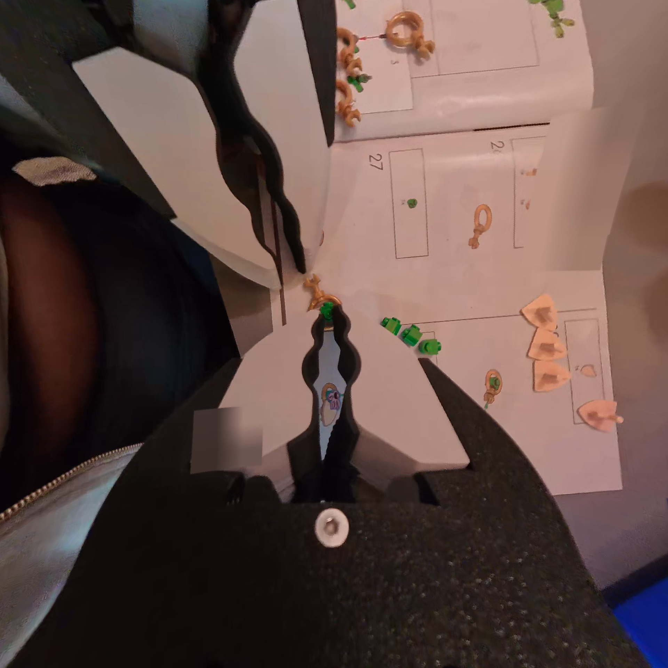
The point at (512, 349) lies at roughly 148 mm from the camera.
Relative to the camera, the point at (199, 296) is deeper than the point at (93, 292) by 86 mm.
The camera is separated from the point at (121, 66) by 73 mm.
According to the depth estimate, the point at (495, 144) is 148 mm from the camera.
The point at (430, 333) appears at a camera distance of 148 mm.
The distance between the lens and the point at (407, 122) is 148 mm.
